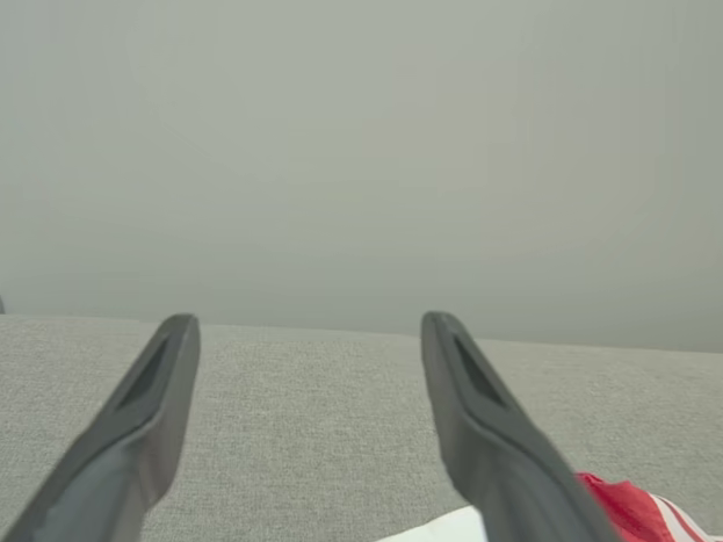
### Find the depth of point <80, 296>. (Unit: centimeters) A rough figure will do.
69 cm.

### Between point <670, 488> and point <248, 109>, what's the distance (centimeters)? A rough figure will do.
50 cm.

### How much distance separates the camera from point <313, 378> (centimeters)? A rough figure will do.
40 cm.

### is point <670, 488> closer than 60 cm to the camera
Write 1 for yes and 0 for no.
1

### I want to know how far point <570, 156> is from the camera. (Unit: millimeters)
668 mm.

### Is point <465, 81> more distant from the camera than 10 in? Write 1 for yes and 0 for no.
1

